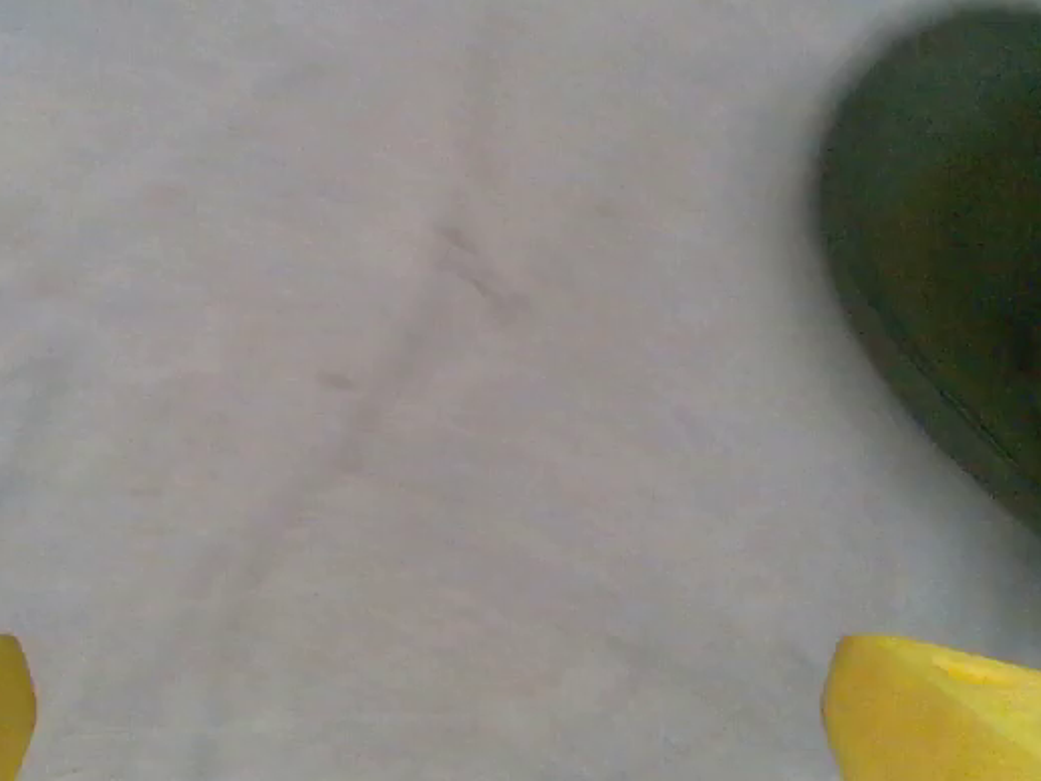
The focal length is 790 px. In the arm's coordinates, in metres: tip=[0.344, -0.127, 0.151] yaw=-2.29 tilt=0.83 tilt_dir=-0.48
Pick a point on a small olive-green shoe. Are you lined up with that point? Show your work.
Small olive-green shoe: at (945, 192)
Spot straight below the gripper: (551, 671)
Error right in the picture ≈ 0.108 m
Error up in the picture ≈ 0.110 m
Picture right, in the arm's axes = (cos(yaw), sin(yaw)) = (cos(-2.29), sin(-2.29)) = (-0.659, -0.752)
Picture up, in the arm's axes = (-sin(yaw), cos(yaw)) = (0.752, -0.659)
Move = error right × picture right + error up × picture up = 0.108 × (-0.659, -0.752) + 0.110 × (0.752, -0.659) = (0.012, -0.154) m
Goal = tip + move = (0.344, -0.127) + (0.012, -0.154) = (0.356, -0.281) m
Length of the move = √(0.012² + (-0.154)²) = 0.154 m
Lined up (within 0.02 m)? 0.154 ≥ 0.02, so no
